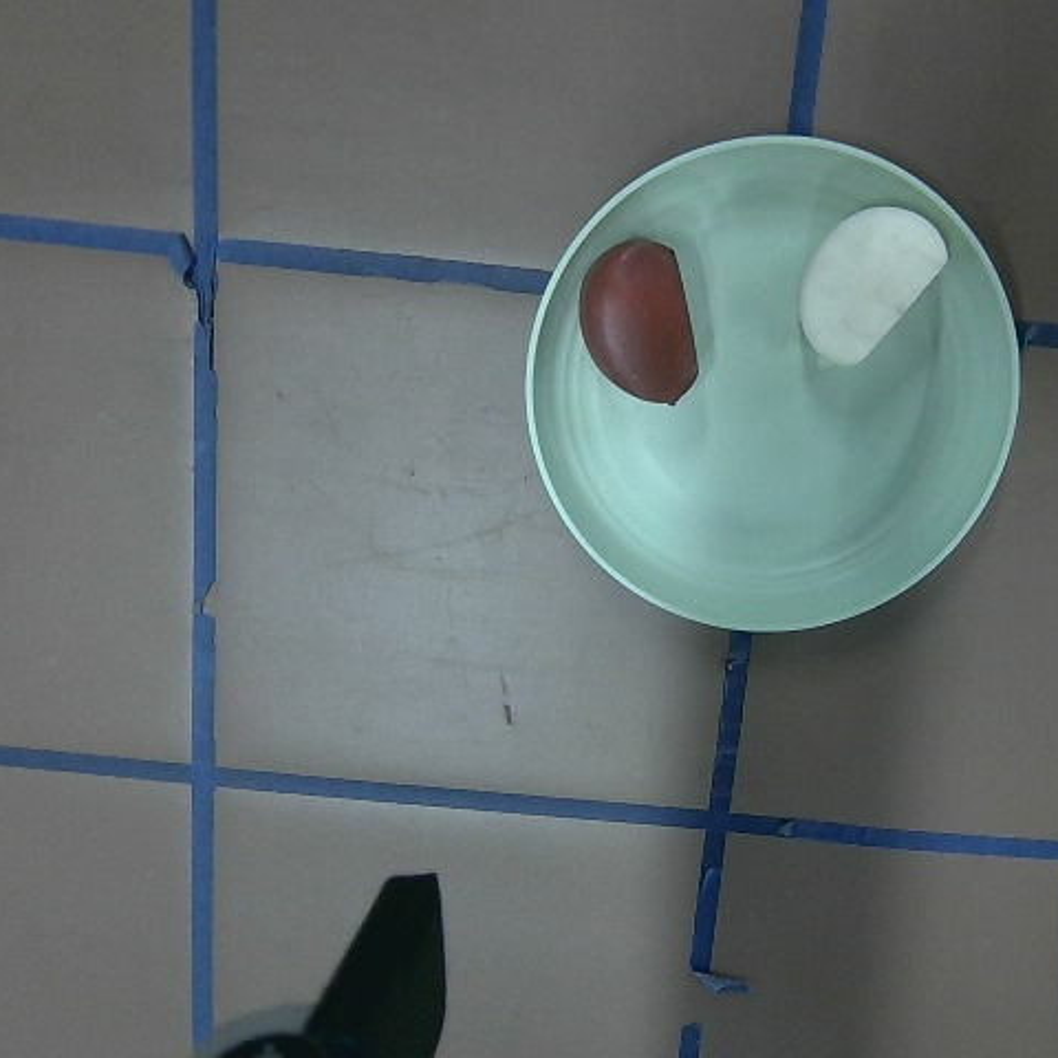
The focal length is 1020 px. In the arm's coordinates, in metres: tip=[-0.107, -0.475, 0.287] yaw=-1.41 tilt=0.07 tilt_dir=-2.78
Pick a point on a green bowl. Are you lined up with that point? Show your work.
Green bowl: pixel (781, 501)
Where the gripper would land: (690, 544)
Gap right in the picture ~ 0.040 m
Gap up in the picture ~ 0.017 m
Picture right, in the arm's axes = (cos(yaw), sin(yaw)) = (cos(-1.41), sin(-1.41)) = (0.160, -0.987)
Picture up, in the arm's axes = (-sin(yaw), cos(yaw)) = (0.987, 0.160)
Move = gap right * picture right + gap up * picture up = 0.040 * (0.160, -0.987) + 0.017 * (0.987, 0.160) = (0.023, -0.037) m
Target = tip + move = (-0.107, -0.475) + (0.023, -0.037) = (-0.084, -0.512) m
Distance to move = sqrt(0.023**2 + (-0.037)**2) = 0.044 m
Lined up (within 0.02 m)? 0.044 >= 0.02, so no
